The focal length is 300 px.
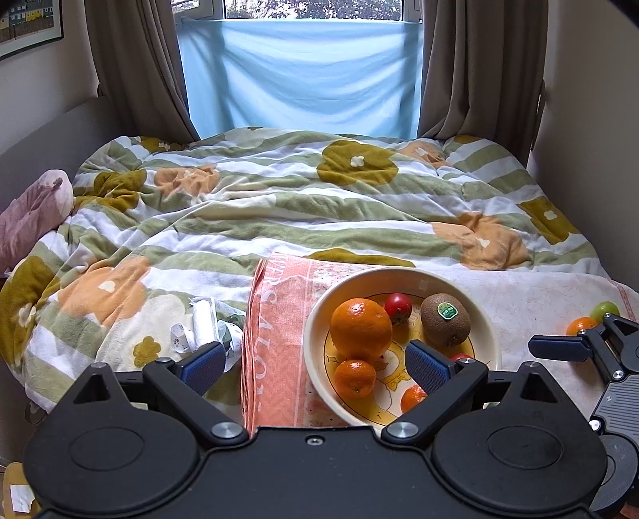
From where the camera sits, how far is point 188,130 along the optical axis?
1.257 metres

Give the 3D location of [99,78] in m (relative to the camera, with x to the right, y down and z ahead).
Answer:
(-1.078, -0.994, 0.936)

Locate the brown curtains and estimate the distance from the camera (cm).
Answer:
(459, 72), 88.1 cm

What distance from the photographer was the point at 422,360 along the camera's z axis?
11.8 cm

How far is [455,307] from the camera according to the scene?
28.2cm

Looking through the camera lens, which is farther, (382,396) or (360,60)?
(360,60)

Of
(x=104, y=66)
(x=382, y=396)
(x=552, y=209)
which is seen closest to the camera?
(x=382, y=396)

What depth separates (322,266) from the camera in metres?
0.413

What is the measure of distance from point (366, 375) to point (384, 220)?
59.9 cm

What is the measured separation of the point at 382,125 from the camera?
1351mm

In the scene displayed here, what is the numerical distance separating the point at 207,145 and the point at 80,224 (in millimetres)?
731

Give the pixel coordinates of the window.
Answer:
(299, 76)

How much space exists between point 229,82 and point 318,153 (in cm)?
72.8

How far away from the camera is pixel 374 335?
258 mm

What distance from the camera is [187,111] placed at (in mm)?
1210

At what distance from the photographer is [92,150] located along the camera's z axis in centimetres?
93.3

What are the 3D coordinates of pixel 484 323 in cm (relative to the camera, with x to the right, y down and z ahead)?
(18.2, 5.0, 28.2)

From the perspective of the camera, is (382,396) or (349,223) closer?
(382,396)

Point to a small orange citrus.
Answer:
[580, 325]

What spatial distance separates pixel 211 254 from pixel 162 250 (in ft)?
0.500
